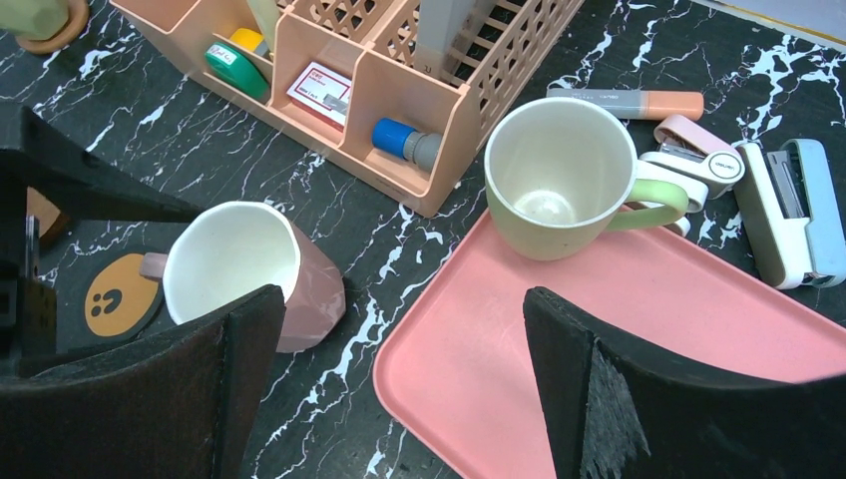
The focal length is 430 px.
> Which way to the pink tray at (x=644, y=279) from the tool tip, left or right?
Right.
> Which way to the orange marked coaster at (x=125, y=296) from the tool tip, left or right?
Left.
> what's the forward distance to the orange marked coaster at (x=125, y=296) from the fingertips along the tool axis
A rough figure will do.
13 centimeters.
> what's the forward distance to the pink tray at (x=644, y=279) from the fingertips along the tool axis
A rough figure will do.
9 centimeters.
